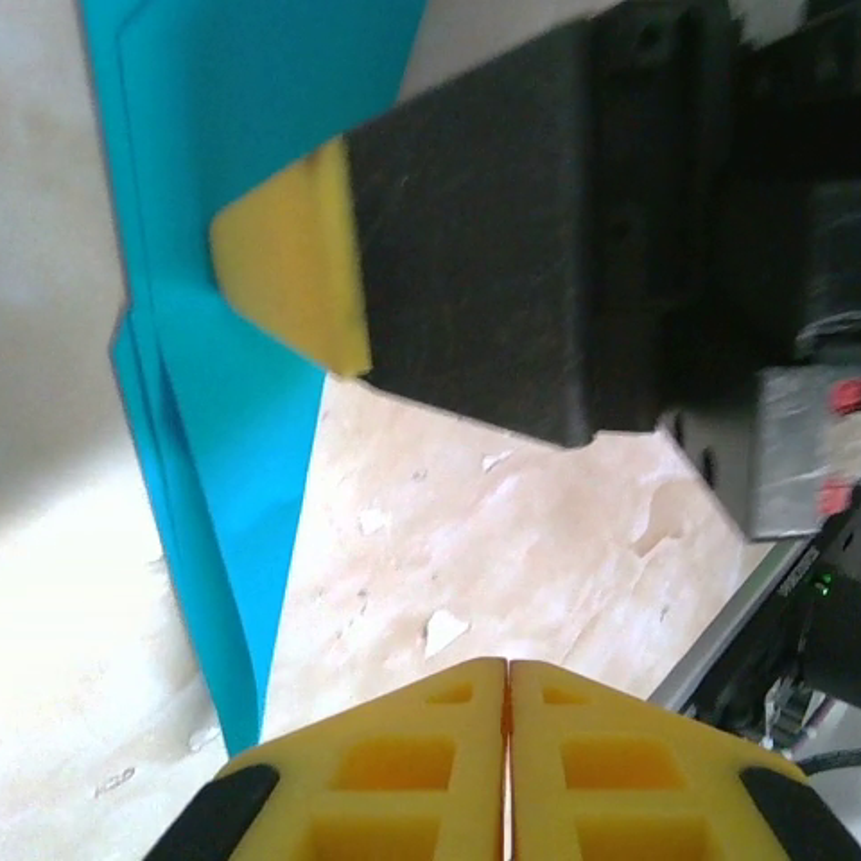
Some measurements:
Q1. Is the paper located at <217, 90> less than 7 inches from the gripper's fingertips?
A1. yes

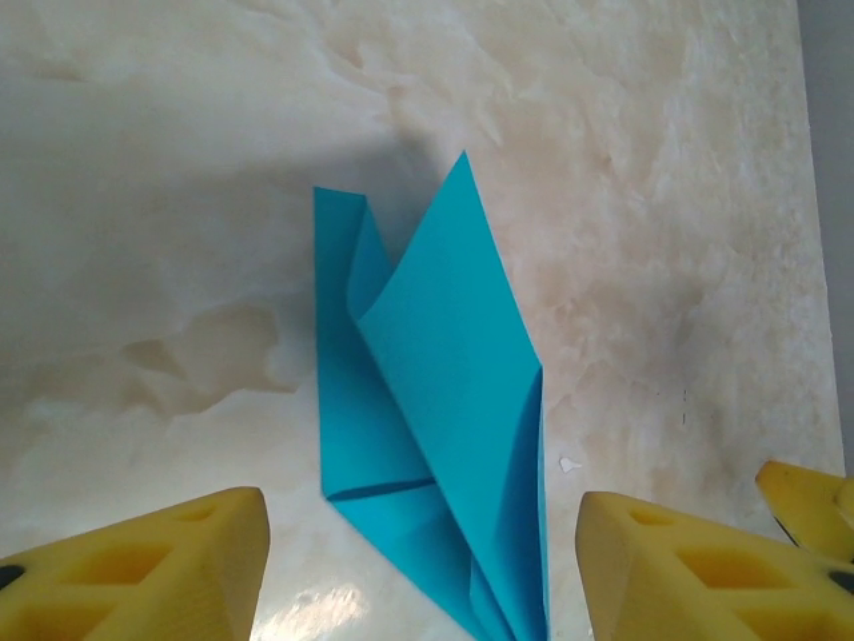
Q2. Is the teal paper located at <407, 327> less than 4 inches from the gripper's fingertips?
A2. yes

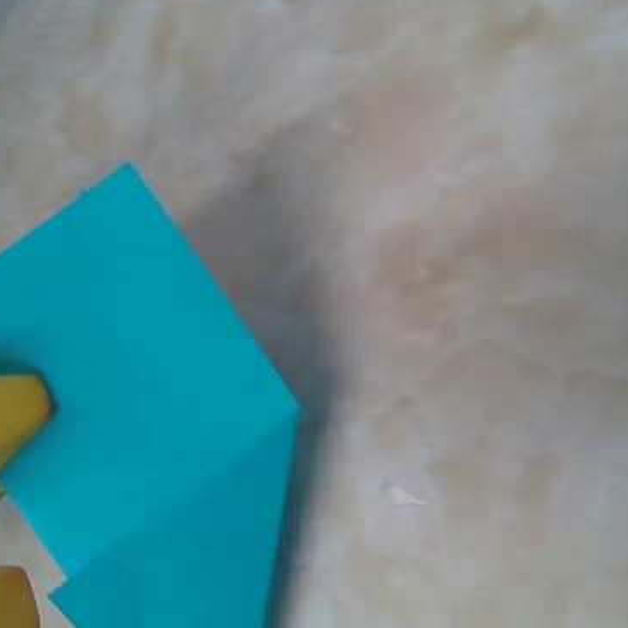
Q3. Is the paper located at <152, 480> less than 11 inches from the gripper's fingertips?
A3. yes

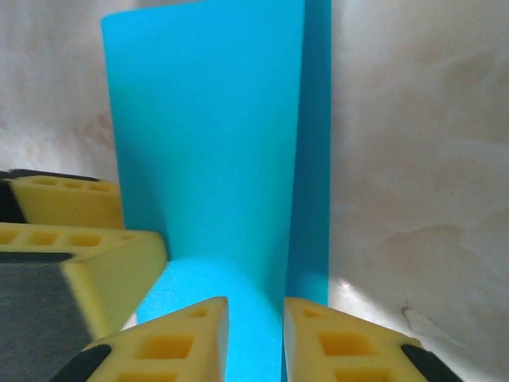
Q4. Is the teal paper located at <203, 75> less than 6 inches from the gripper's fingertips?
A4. yes

